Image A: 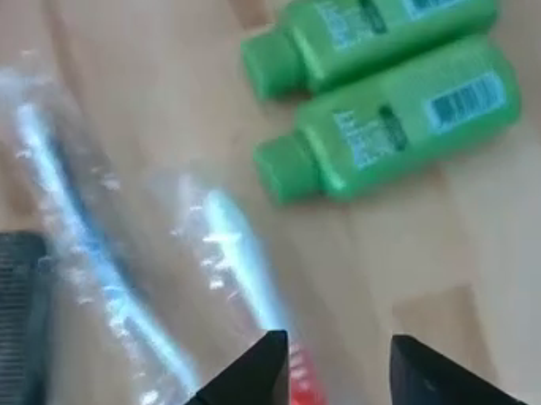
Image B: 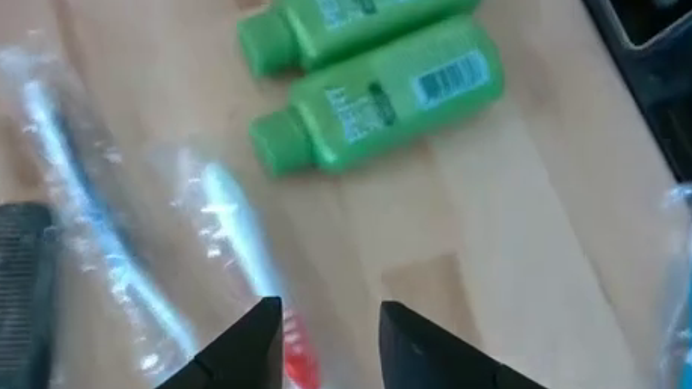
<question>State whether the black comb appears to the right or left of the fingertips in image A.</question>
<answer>Left</answer>
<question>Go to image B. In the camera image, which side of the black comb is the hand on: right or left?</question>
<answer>Right</answer>
